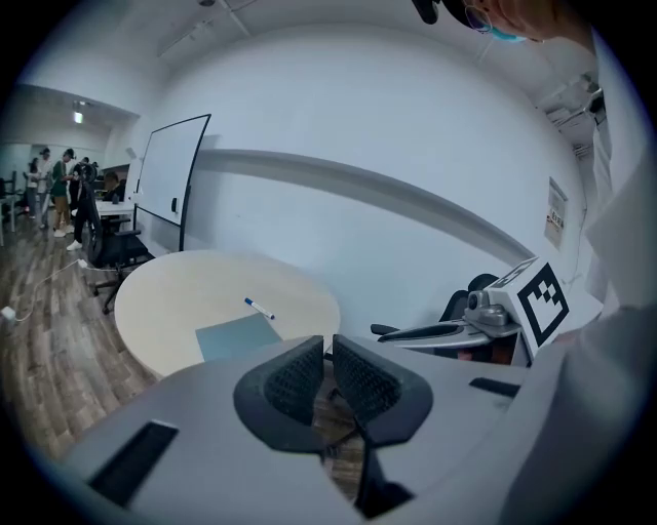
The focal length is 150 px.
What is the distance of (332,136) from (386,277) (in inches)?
41.22

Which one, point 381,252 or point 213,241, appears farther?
point 213,241

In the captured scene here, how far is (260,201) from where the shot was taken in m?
1.166

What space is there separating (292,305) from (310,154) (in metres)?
0.926

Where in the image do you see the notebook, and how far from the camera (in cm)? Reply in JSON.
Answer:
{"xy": [234, 336], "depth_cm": 40.2}

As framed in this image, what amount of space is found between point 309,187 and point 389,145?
61.8 centimetres

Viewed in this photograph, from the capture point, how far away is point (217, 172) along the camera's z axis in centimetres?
118.9

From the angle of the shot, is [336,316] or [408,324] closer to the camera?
[336,316]

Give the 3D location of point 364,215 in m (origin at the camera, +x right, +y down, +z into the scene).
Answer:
(0.255, -0.319, 1.052)

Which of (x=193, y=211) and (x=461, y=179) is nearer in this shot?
(x=461, y=179)

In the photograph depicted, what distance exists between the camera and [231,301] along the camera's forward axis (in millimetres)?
551

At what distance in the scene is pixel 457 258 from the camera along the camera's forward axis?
3.220ft

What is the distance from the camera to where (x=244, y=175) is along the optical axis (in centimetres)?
114.7

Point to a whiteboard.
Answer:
[169,178]

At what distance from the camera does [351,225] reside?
3.544 ft

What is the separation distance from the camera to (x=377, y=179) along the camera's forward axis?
0.969 meters

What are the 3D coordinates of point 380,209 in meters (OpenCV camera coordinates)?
(0.361, -0.360, 1.025)

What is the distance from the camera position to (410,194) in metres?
0.966

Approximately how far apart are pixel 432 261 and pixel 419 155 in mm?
743
